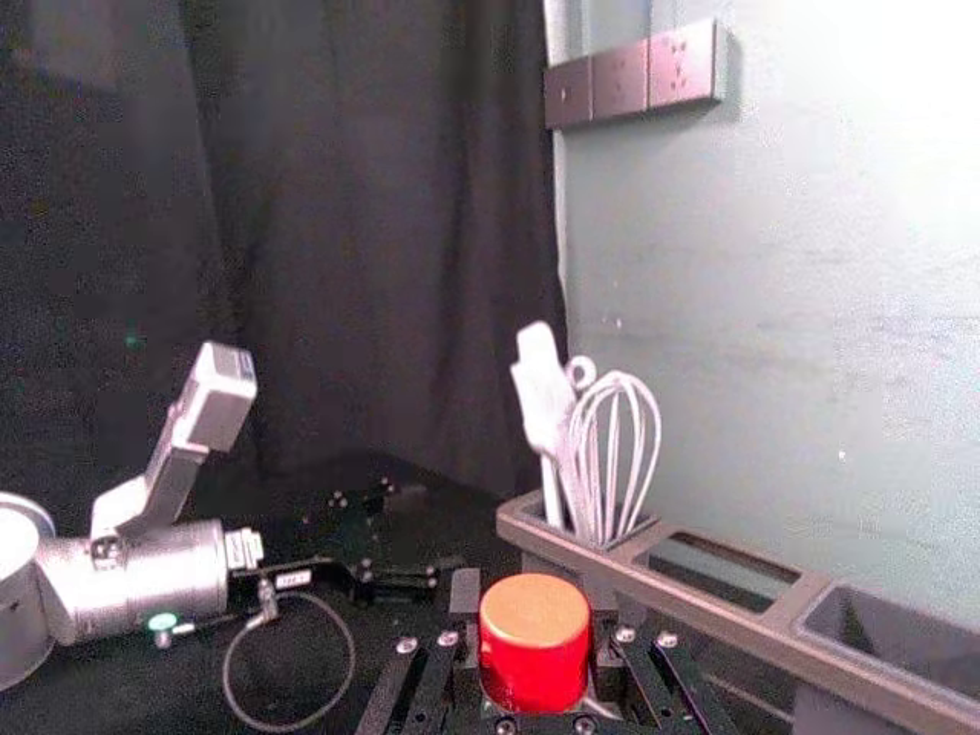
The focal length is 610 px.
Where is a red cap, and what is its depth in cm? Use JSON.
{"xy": [532, 613], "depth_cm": 13.9}
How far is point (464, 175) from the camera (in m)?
0.883
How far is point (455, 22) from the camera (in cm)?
83.2
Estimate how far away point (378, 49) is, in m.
0.790
